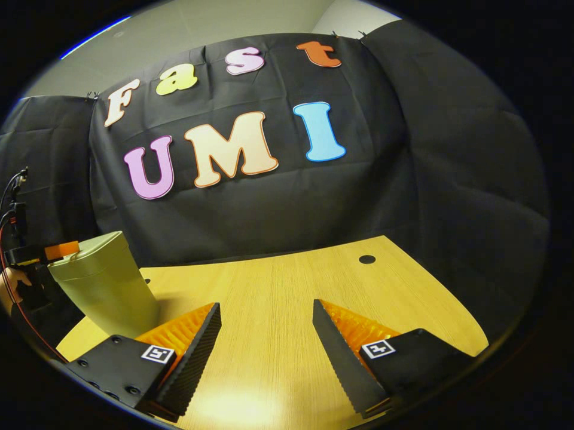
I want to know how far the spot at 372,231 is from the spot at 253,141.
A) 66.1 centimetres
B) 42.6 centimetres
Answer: A)
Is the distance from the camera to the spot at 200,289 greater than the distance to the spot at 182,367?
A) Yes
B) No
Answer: A)
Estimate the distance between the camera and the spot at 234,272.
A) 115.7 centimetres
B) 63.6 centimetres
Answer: B)
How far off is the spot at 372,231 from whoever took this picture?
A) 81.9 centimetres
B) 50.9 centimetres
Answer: A)
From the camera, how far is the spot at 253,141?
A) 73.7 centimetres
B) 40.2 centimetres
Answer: A)
